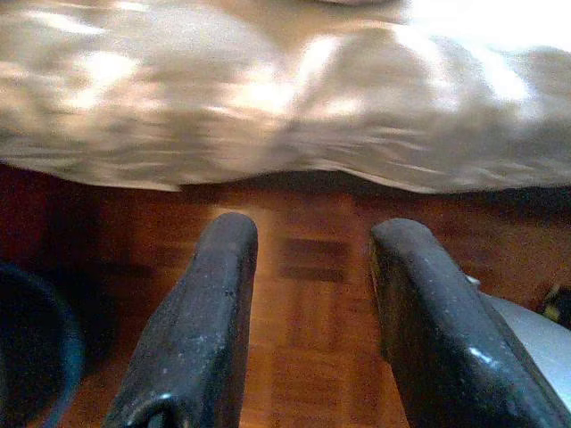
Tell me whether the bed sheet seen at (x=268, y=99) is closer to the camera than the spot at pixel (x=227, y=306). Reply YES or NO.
NO
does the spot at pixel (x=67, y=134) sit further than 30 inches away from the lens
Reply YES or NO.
NO
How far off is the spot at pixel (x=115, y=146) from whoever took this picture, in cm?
32.4 centimetres
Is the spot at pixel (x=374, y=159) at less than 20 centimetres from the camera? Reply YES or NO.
NO
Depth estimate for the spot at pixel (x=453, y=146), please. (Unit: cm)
27.4 centimetres
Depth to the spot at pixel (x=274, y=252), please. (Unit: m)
0.728 metres
